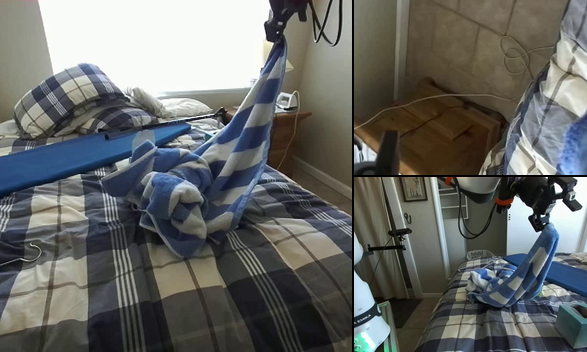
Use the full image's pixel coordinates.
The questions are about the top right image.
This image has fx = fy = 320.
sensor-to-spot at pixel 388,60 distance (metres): 2.11
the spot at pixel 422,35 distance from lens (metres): 2.10
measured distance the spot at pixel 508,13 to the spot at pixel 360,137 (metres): 0.96
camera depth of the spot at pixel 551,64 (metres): 0.79
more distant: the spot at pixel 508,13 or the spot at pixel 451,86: spot at pixel 451,86
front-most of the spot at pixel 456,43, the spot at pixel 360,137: spot at pixel 360,137
